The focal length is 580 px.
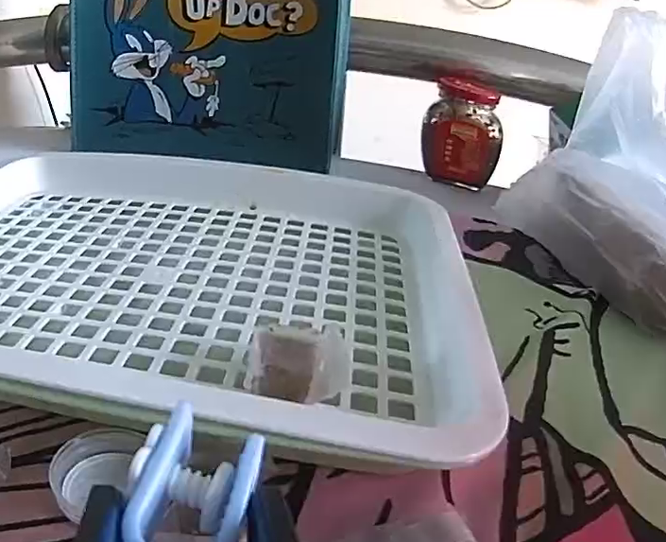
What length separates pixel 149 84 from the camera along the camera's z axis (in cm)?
50.9

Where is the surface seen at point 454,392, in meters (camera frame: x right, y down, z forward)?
(0.049, 0.046, 0.222)

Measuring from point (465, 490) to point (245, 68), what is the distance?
16.36 inches

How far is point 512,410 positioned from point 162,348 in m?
0.162

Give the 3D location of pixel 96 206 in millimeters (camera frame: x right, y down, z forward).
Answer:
(-159, -47, 373)

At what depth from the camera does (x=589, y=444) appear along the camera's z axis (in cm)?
24.1

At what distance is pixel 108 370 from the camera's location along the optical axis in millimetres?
177

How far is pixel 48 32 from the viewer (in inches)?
21.35

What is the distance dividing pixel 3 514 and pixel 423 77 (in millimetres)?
553

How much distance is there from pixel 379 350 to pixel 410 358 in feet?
0.049

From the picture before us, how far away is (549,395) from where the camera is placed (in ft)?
0.885

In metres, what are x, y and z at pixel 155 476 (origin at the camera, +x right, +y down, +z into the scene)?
(-0.034, 0.040, 0.104)

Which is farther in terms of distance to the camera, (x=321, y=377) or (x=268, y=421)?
(x=321, y=377)

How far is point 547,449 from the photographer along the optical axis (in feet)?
0.772

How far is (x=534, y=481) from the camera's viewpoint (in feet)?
0.708

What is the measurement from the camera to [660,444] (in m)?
0.247

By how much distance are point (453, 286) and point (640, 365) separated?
0.134 m

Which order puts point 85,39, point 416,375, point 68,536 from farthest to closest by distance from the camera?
point 85,39, point 416,375, point 68,536

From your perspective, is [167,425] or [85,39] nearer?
[167,425]

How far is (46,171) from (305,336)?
0.277 metres

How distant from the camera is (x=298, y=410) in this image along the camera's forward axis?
0.180 meters

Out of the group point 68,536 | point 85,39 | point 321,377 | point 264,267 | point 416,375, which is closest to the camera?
point 68,536

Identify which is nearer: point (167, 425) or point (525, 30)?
point (167, 425)
